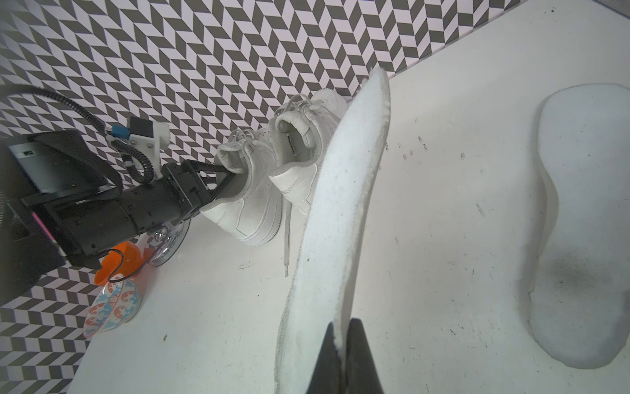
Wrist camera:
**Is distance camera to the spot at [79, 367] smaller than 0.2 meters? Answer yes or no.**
No.

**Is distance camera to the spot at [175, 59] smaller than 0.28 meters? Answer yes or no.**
No.

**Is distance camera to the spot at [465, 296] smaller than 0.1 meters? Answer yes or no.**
No.

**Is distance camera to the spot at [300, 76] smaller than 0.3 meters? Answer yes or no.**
No.

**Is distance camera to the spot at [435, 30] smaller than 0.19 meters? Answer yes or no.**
No.

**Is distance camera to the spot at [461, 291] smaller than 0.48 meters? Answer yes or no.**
Yes.

